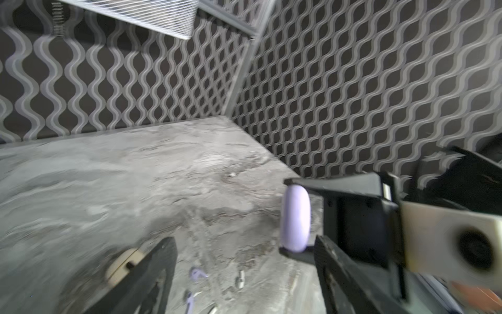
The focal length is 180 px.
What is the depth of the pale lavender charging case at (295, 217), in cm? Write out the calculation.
Physical size ≈ 2.2 cm
Edge pixels: (281, 217), (310, 219)
Apparent size = √((310 - 281)² + (219 - 217)²) = 29 px
Distance = focal length × physical size / apparent size = 180 × 2.2 / 29 = 13.7 cm
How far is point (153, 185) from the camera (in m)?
0.441
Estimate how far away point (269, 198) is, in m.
0.589
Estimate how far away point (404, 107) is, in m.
0.576
